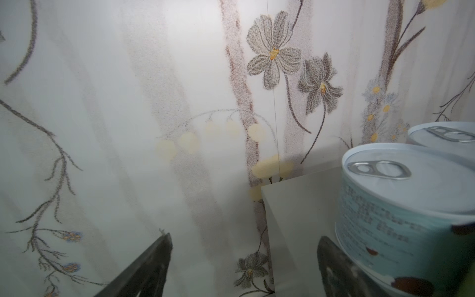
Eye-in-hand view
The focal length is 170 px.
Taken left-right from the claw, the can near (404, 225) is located 3.3 inches right.
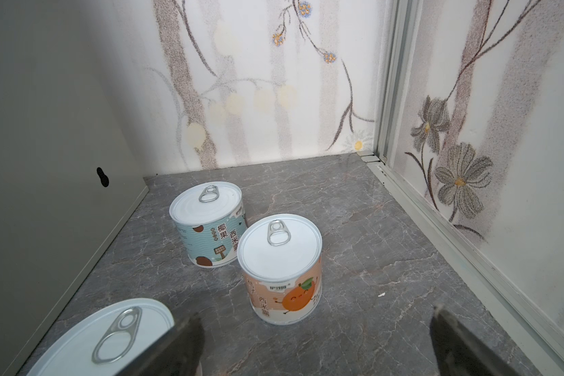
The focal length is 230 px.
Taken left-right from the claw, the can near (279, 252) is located 1.2 inches left.
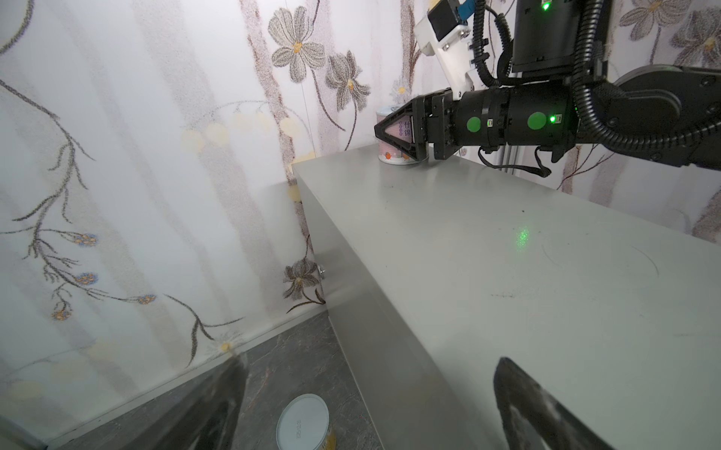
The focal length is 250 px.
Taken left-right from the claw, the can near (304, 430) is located 3.5 inches left.
